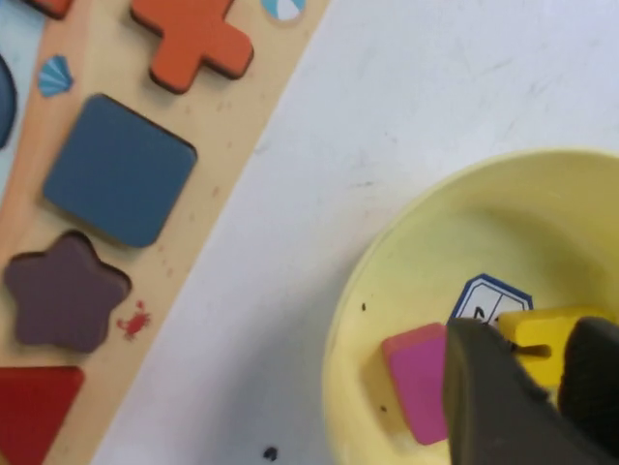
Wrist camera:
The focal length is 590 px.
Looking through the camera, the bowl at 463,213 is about 19.1 cm away.
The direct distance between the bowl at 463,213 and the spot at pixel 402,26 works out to 6.5 cm.
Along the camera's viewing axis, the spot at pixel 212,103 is 19.3 cm out.
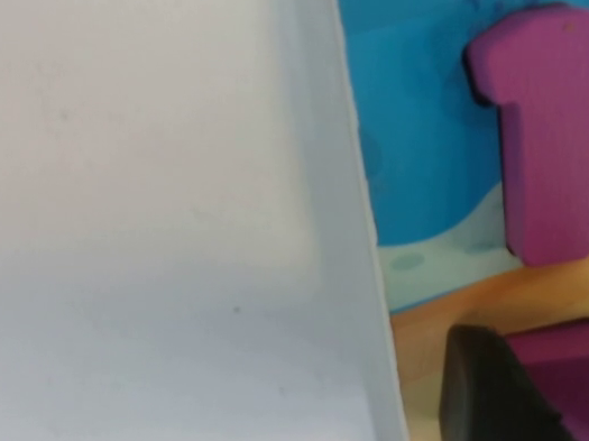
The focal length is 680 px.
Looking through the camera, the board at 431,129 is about 10.2 cm away.
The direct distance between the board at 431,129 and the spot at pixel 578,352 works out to 4.3 cm.
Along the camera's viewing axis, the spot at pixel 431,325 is 11.7 cm out.
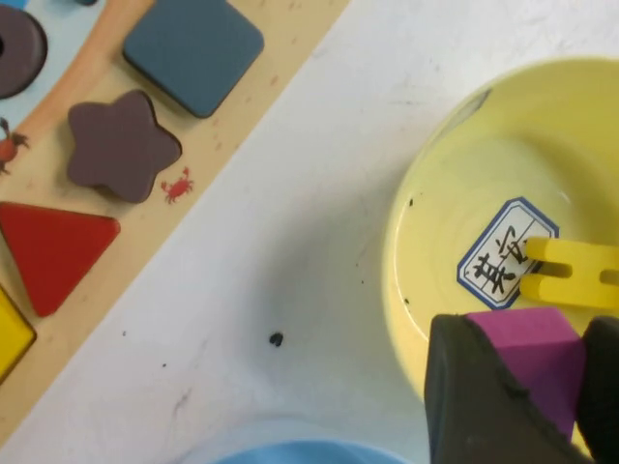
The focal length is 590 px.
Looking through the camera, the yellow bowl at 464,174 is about 22.0 cm away.
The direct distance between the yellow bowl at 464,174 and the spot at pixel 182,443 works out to 14.4 cm.
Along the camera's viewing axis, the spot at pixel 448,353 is 9.7 cm out.
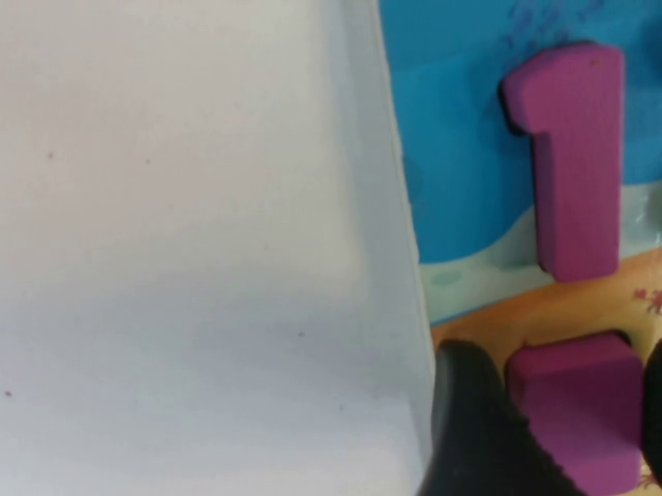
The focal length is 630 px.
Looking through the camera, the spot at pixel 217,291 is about 12.0 cm away.
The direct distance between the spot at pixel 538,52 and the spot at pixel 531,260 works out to 3.5 cm.
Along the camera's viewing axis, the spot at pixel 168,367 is 12.5 cm out.
